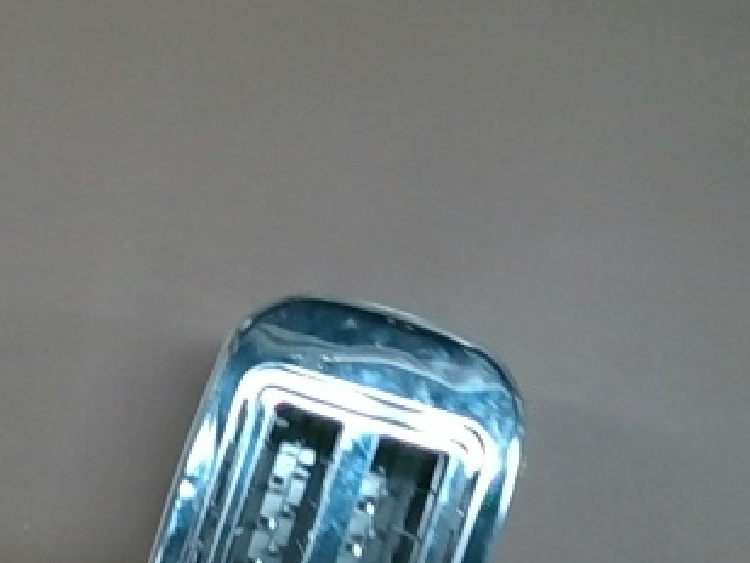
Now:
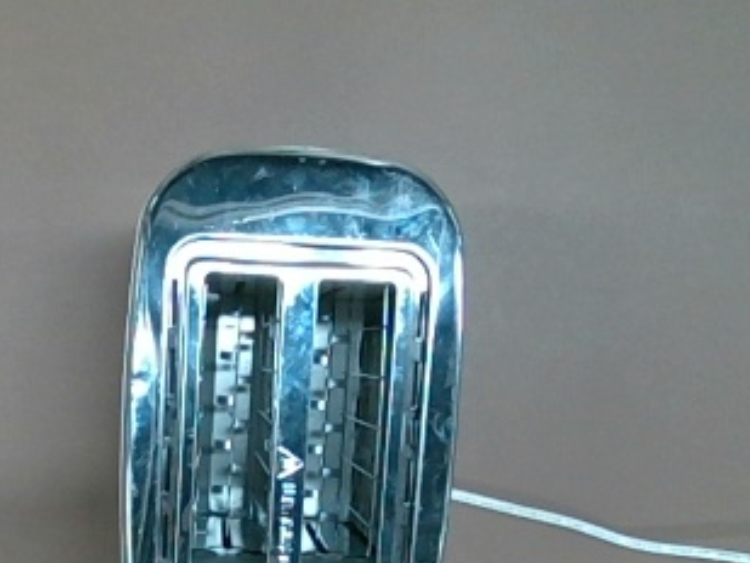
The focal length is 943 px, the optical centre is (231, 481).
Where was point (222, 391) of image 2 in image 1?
[266, 513]
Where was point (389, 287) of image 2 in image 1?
[444, 456]
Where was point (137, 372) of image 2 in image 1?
[189, 474]
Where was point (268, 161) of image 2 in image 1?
[358, 314]
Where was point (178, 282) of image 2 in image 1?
[248, 402]
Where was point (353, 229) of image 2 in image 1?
[422, 395]
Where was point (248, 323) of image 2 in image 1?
[308, 456]
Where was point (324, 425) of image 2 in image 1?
out of view
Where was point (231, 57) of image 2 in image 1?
[355, 212]
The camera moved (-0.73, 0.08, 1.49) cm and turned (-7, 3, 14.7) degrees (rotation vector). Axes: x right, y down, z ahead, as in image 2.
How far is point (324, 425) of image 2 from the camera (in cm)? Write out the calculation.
Same point in image 1: out of view, so can't triangulate
Depth ~ 52.8 cm
